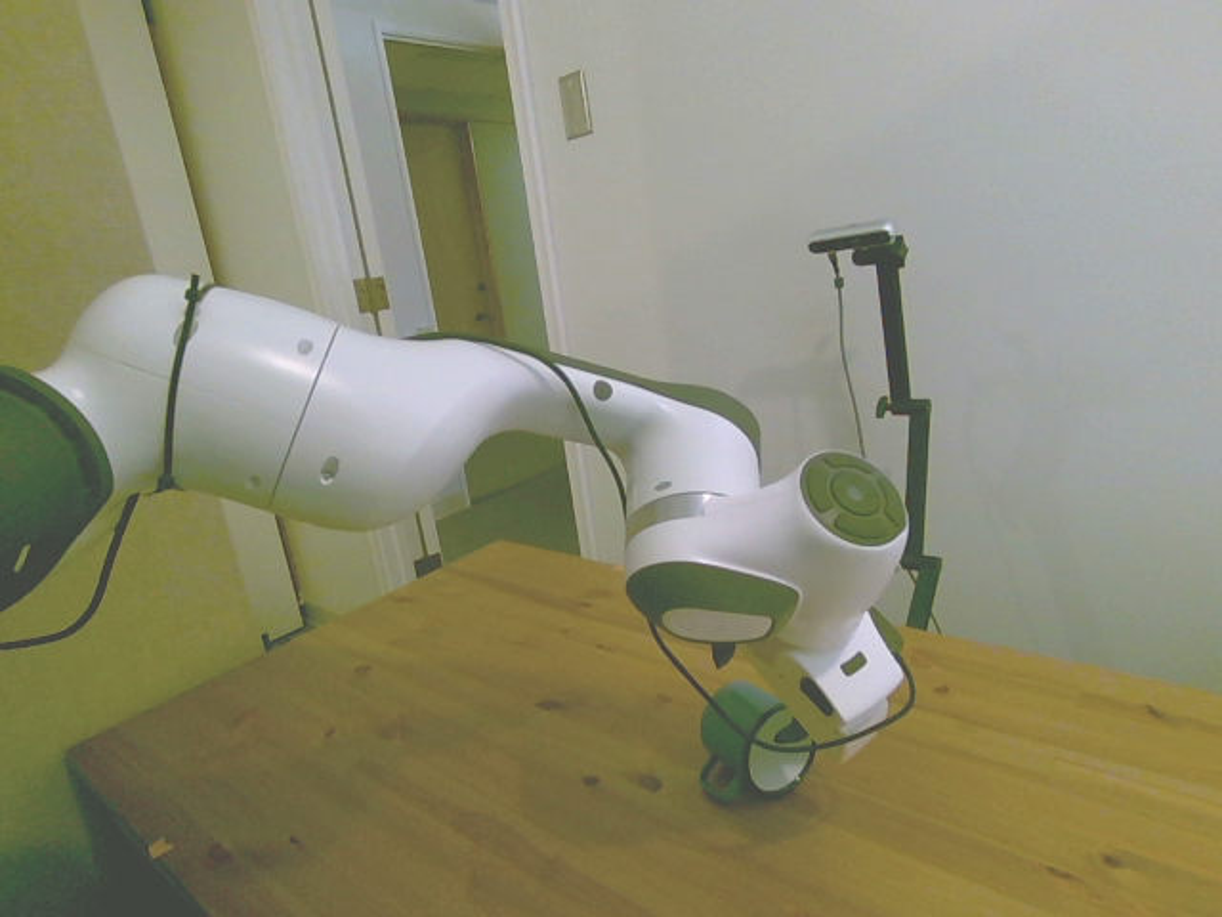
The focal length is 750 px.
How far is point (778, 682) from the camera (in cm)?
61.9
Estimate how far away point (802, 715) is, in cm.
60.5
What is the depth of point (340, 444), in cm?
36.5
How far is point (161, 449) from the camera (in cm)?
35.0
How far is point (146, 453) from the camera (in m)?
0.35
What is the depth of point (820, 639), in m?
0.52
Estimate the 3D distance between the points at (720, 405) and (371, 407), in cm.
25.1
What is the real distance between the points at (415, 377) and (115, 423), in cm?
13.5
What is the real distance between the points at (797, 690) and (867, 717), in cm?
6.2
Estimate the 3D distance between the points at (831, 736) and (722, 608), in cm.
20.2
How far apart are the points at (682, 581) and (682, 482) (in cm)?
6.8
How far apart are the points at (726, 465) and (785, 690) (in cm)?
22.6
